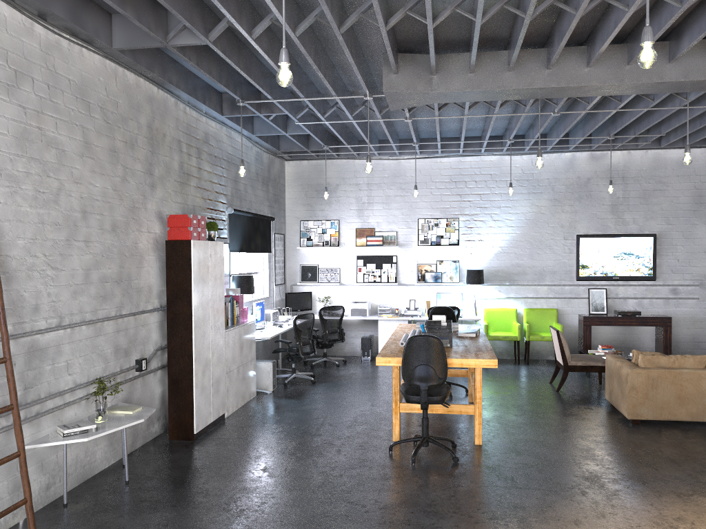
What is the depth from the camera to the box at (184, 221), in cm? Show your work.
Opposite edges: (167, 220), (200, 221)
Physical size across the line of sight ≈ 34.2 cm
Apparent size = √((200 − 167)² + (221 − 220)²) = 33 px
Focal length ≈ 610 px
Distance from the camera = focal length × physical size / apparent size = 610 × 34.2 / 33 = 632.2 cm
